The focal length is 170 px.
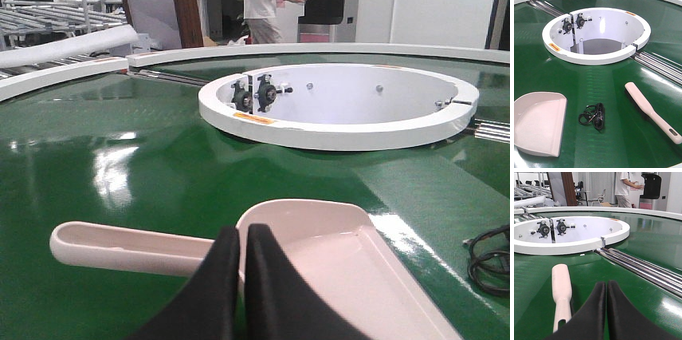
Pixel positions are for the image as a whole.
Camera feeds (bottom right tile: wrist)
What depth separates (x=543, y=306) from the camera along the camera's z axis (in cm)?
38.7

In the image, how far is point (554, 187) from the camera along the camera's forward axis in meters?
2.237

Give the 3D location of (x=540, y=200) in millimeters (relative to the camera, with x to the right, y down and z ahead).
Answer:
(-615, -600, 1888)

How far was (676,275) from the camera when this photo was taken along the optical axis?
502 millimetres

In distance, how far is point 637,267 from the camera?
0.554 meters

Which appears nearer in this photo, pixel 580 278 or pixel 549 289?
pixel 549 289

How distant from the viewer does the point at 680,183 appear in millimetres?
3224

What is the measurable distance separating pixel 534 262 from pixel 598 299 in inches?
21.11

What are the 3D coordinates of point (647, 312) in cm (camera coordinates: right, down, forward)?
(10.2, 11.6, 36.1)

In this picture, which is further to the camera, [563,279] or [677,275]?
[677,275]

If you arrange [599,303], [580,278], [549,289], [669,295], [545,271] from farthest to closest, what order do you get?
[545,271] → [580,278] → [549,289] → [669,295] → [599,303]

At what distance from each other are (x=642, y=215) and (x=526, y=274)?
3.756 feet

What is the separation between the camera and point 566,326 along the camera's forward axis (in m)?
0.071

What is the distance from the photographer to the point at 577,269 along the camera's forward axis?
54.2 cm

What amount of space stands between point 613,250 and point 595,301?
24.02 inches

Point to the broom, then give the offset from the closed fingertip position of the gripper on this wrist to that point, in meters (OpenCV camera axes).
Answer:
[561, 291], offset (-0.074, 0.041, 0.214)

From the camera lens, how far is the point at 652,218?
4.311 ft

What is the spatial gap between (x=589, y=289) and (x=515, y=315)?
0.170m
